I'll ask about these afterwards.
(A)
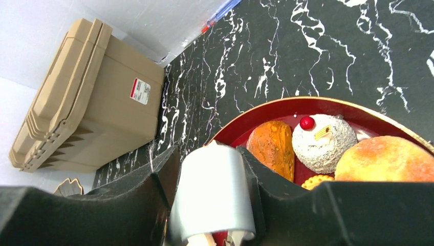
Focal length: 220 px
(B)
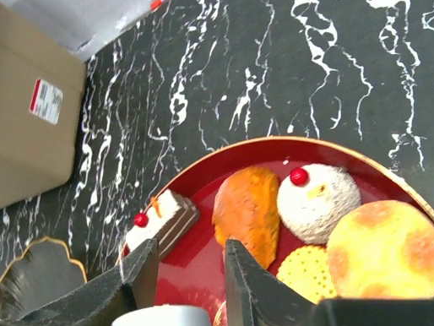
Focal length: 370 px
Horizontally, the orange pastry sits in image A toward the right.
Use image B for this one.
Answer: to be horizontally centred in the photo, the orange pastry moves left.
